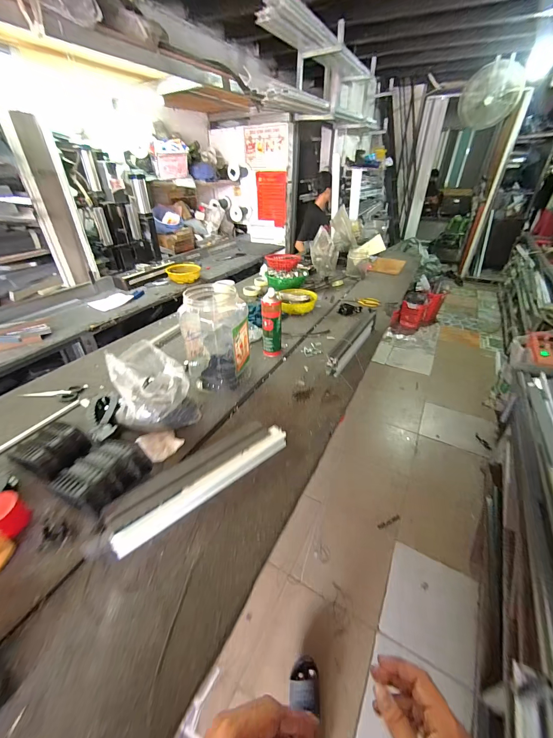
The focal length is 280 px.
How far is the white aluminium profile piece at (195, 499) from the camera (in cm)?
58.8
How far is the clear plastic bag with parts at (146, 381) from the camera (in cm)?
69.0
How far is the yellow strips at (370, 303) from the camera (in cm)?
145.8
